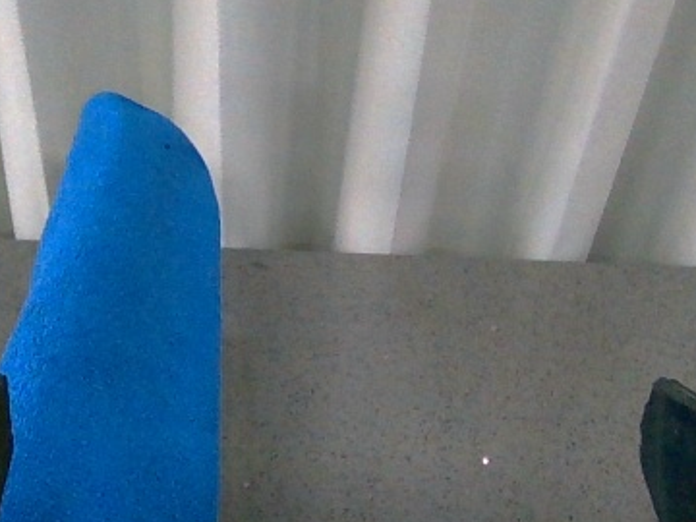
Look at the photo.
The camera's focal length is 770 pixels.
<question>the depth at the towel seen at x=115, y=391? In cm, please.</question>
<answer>29.7 centimetres</answer>
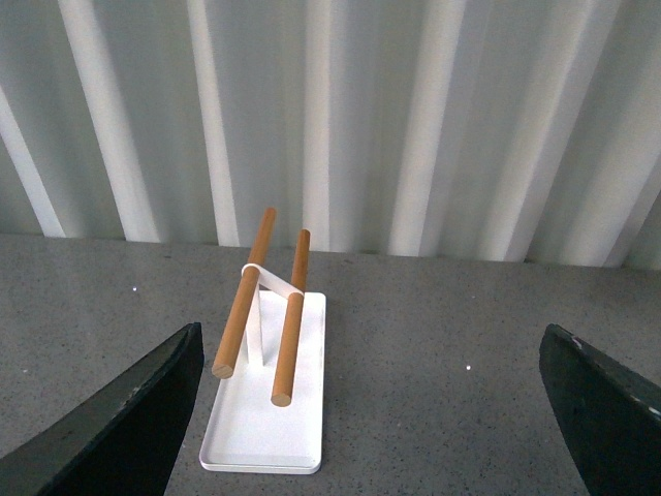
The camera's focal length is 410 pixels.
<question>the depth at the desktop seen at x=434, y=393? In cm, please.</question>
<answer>44.4 centimetres</answer>
